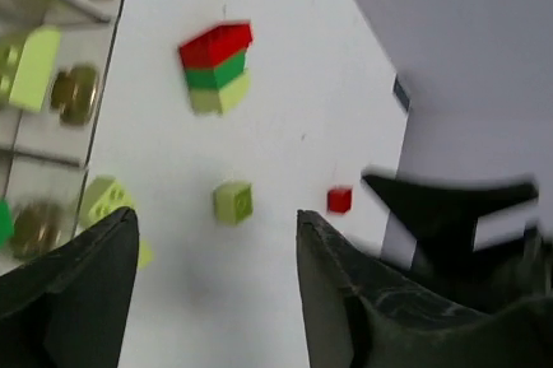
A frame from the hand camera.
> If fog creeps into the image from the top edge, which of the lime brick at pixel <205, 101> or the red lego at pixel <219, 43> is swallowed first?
the red lego
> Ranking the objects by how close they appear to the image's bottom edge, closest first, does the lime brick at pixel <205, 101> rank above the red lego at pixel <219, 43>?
yes
